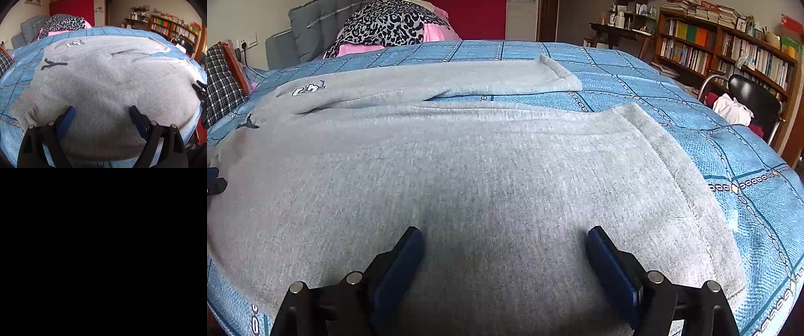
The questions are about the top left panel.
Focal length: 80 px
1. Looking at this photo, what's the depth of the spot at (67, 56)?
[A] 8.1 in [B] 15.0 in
[A] 8.1 in
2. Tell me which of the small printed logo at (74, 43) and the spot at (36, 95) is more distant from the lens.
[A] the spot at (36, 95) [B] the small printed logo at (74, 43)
[B] the small printed logo at (74, 43)
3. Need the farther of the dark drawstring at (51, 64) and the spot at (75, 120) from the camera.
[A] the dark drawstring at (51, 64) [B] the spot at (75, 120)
[A] the dark drawstring at (51, 64)
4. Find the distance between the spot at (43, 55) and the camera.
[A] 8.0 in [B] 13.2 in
[A] 8.0 in
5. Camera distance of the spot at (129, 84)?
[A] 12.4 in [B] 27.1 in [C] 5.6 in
[C] 5.6 in
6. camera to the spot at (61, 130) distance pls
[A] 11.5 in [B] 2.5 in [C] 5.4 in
[B] 2.5 in
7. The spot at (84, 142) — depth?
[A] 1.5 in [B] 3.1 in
[B] 3.1 in
